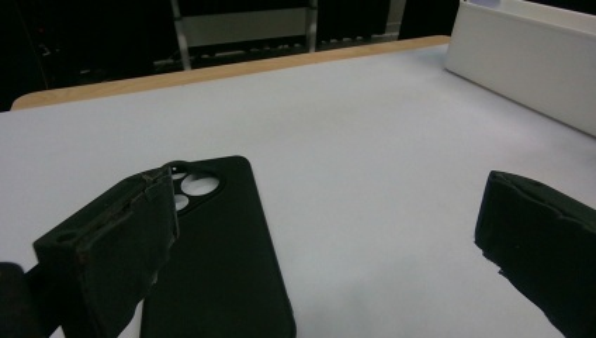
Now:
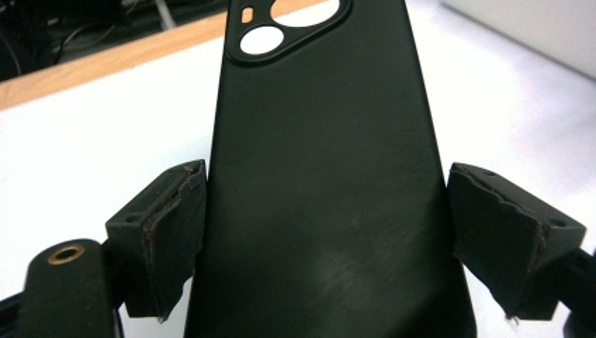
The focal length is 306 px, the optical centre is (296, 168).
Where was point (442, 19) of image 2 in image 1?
[445, 78]
